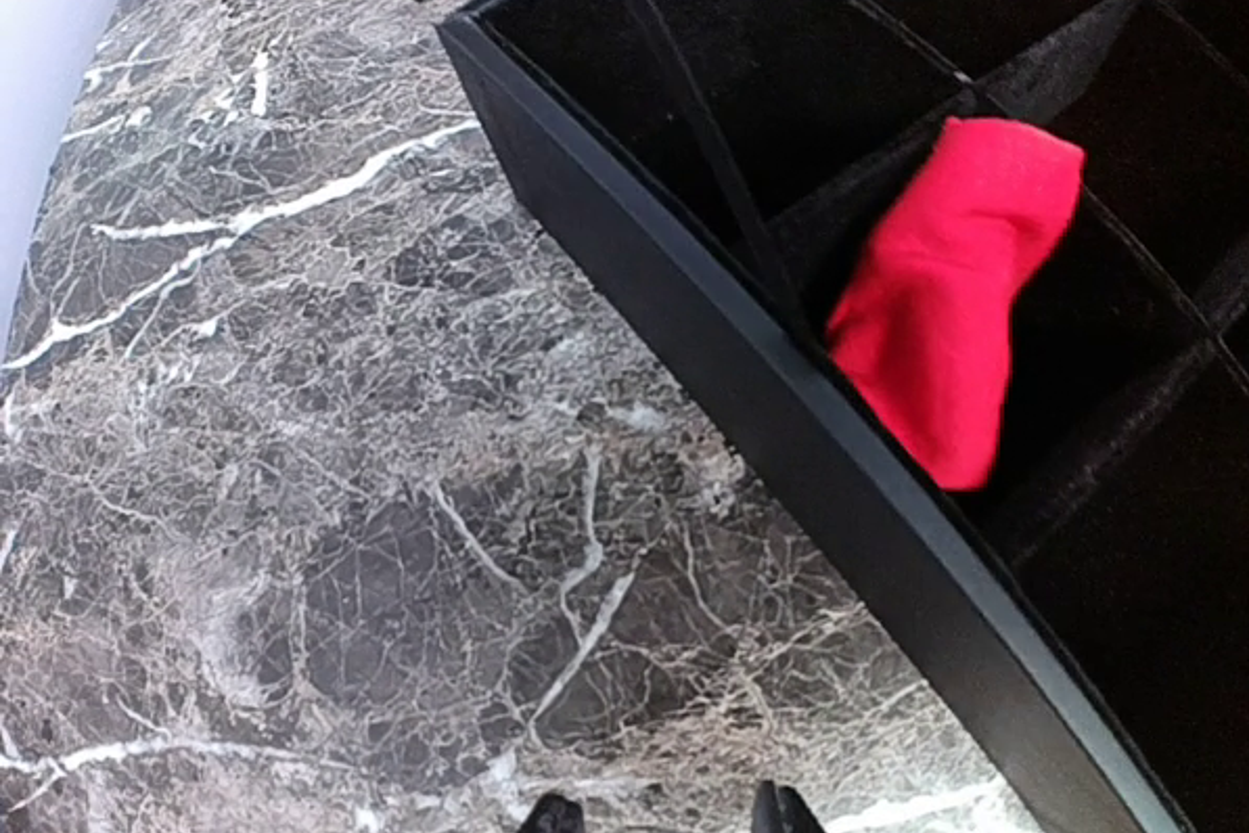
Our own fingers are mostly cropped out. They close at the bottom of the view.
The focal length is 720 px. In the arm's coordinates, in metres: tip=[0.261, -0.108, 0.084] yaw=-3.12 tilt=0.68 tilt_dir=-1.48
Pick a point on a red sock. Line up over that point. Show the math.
Red sock: pixel (917, 327)
Going straight down, the gripper lands at: (683, 741)
Error right in the image ≈ 0.051 m
Error up in the image ≈ 0.085 m
Image right, in the arm's axes = (cos(yaw), sin(yaw)) = (cos(-3.12), sin(-3.12)) = (-1.000, -0.022)
Image up, in the arm's axes = (-sin(yaw), cos(yaw)) = (0.022, -1.000)
Move = error right × image right + error up × image up = 0.051 × (-1.000, -0.022) + 0.085 × (0.022, -1.000) = (-0.049, -0.086) m
Goal = tip + move = (0.261, -0.108) + (-0.049, -0.086) = (0.212, -0.194) m
Distance to move = √((-0.049)² + (-0.086)²) = 0.099 m
Lined up already (within 0.02 m)? 0.099 ≥ 0.02, so no
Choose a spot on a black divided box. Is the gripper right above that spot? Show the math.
Black divided box: pixel (1122, 610)
Going straight down, the gripper lands at: (683, 741)
Error right in the image ≈ 0.113 m
Error up in the image ≈ 0.025 m
Image right, in the arm's axes = (cos(yaw), sin(yaw)) = (cos(-3.12), sin(-3.12)) = (-1.000, -0.022)
Image up, in the arm's axes = (-sin(yaw), cos(yaw)) = (0.022, -1.000)
Move = error right × image right + error up × image up = 0.113 × (-1.000, -0.022) + 0.025 × (0.022, -1.000) = (-0.112, -0.027) m
Goal = tip + move = (0.261, -0.108) + (-0.112, -0.027) = (0.149, -0.135) m
Distance to move = √((-0.112)² + (-0.027)²) = 0.115 m
Lined up (within 0.02 m)? 0.115 ≥ 0.02, so no
